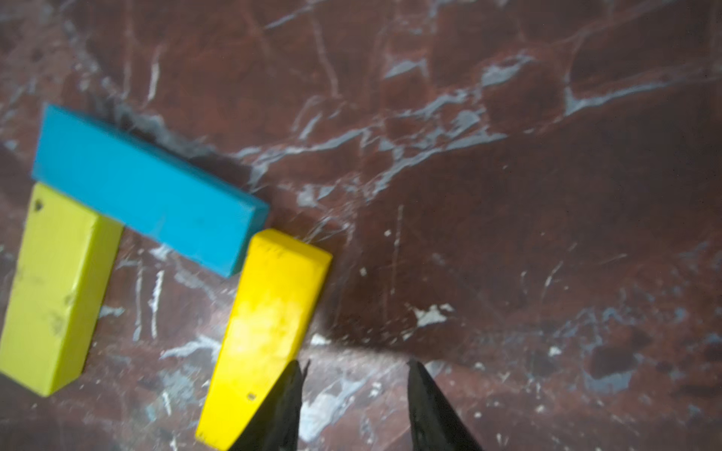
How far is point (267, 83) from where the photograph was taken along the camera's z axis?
0.335 ft

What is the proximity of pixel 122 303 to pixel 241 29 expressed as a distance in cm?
12.9

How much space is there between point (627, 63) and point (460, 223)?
0.08 metres

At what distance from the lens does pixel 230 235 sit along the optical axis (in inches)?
3.81

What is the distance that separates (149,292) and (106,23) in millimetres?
109

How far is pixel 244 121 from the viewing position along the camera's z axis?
0.345 ft

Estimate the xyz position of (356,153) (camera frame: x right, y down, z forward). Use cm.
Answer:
(0.2, -2.8, 10.2)

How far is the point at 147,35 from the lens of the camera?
0.343 feet

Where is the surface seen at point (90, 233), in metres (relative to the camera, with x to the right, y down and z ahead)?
(-0.108, 0.003, 0.104)

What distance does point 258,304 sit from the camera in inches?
3.91

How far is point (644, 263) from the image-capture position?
0.10 metres

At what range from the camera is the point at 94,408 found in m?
0.13

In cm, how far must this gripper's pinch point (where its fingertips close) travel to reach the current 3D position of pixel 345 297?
2.7

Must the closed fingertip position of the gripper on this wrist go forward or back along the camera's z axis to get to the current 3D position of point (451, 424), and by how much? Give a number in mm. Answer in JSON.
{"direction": "back", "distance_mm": 30}

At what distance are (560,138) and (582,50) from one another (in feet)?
0.09

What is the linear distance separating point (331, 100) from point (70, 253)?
0.12 meters

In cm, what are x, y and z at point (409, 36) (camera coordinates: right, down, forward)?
(2.1, -6.6, 9.5)

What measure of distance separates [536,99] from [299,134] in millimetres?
90

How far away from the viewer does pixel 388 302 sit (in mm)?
109

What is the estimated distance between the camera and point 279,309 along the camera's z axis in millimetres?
98

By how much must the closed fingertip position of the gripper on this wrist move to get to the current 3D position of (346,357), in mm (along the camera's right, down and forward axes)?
(-3, 4, 19)

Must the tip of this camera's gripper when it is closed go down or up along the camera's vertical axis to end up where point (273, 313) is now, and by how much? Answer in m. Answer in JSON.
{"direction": "up", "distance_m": 0.019}
